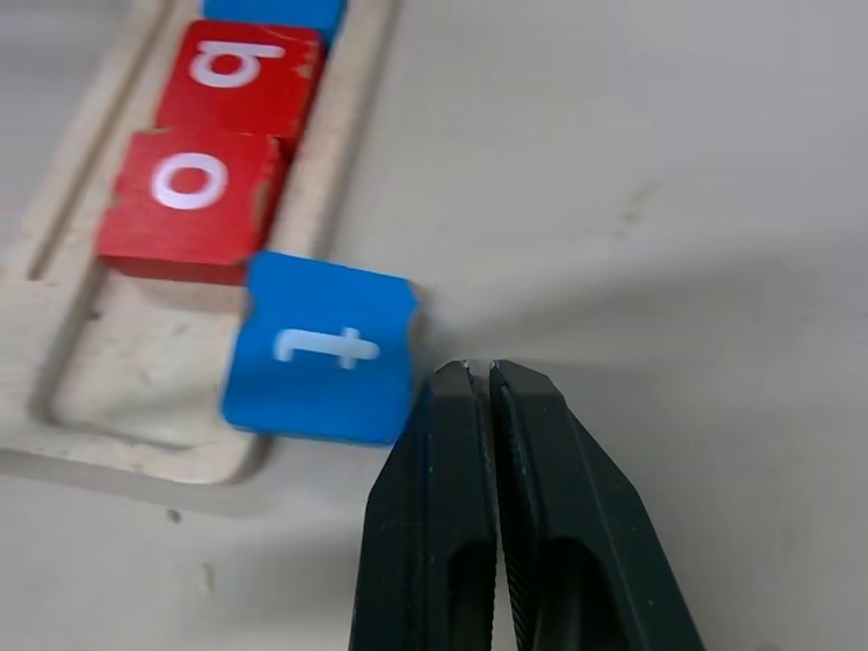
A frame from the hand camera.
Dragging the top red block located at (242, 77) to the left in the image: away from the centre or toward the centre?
away from the centre
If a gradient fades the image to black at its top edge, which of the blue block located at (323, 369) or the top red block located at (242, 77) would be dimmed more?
the top red block
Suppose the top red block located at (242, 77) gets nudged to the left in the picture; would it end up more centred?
no
